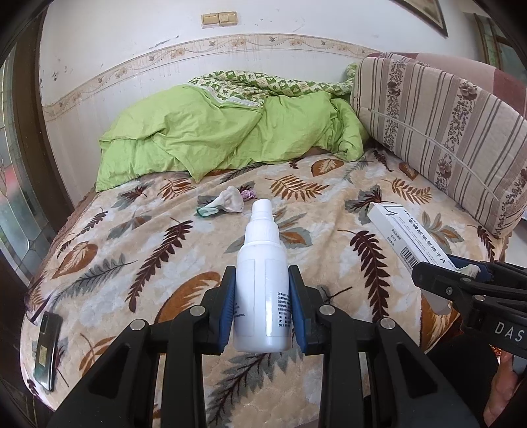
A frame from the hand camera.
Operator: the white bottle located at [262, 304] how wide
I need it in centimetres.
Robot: 2.7 centimetres
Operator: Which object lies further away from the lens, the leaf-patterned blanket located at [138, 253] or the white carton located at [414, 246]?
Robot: the leaf-patterned blanket
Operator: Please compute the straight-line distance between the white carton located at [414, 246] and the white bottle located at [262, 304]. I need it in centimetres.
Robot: 12.8 centimetres
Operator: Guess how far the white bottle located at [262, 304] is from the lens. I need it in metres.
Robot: 0.090 metres
